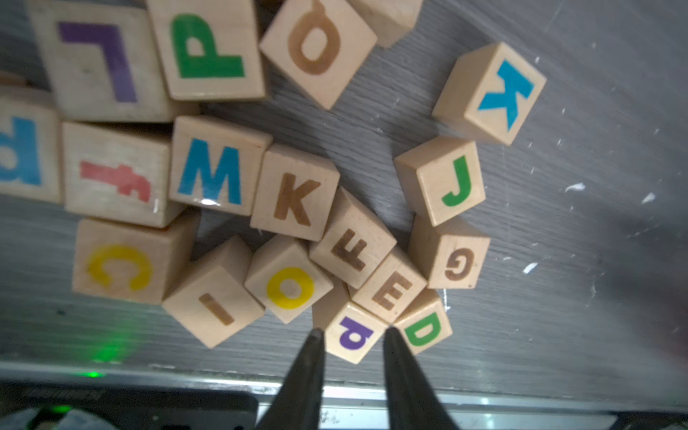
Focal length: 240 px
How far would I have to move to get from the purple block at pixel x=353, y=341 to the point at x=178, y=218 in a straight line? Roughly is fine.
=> ~4 inches
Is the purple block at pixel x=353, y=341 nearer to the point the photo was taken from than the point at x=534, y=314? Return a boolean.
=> true
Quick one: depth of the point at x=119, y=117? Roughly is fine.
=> ~3 inches
